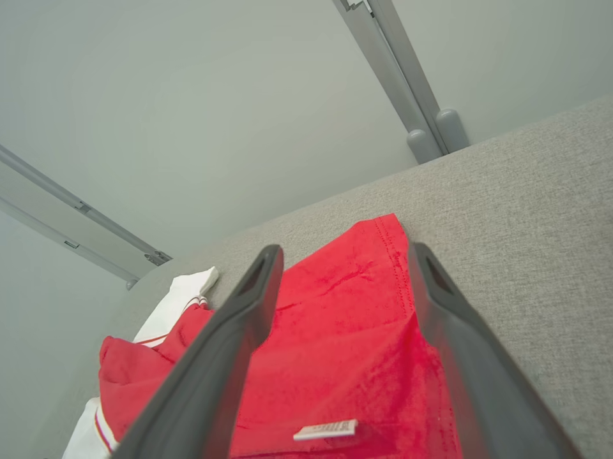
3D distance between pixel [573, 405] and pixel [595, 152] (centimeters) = 16.3
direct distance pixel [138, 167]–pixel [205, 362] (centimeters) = 87.6
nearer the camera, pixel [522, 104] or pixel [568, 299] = pixel [568, 299]
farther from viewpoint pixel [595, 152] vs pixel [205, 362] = pixel [595, 152]
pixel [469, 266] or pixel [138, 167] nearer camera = pixel [469, 266]
